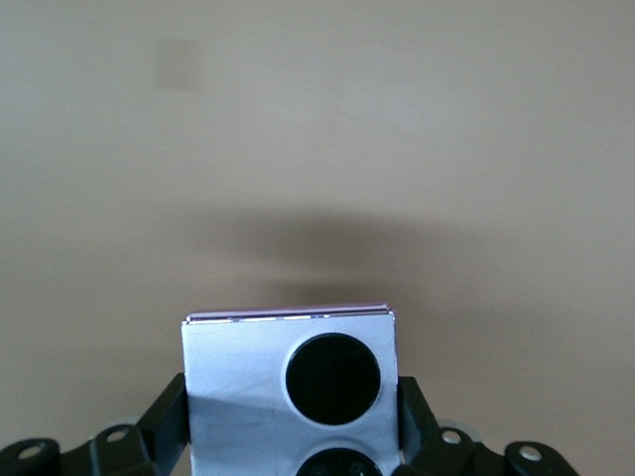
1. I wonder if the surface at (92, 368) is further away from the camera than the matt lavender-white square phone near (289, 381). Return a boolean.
true
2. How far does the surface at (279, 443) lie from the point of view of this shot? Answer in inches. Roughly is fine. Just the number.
5
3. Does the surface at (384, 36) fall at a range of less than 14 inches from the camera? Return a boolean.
true
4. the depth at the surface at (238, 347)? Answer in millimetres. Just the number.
128
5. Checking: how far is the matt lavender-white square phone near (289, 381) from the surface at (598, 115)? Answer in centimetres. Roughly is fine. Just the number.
24
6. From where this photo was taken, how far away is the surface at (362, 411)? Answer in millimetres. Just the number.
128
